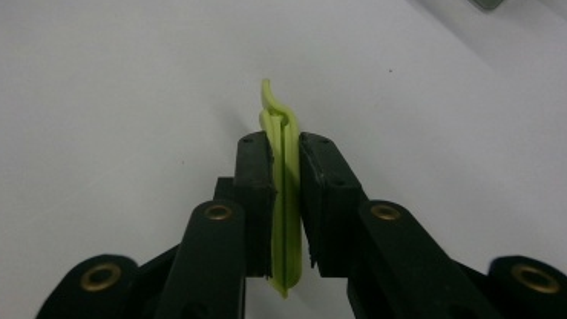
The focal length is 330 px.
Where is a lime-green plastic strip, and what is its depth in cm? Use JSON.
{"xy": [279, 126], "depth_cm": 9.2}
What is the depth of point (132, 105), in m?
0.14
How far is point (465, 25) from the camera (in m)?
0.15
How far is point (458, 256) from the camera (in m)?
0.12
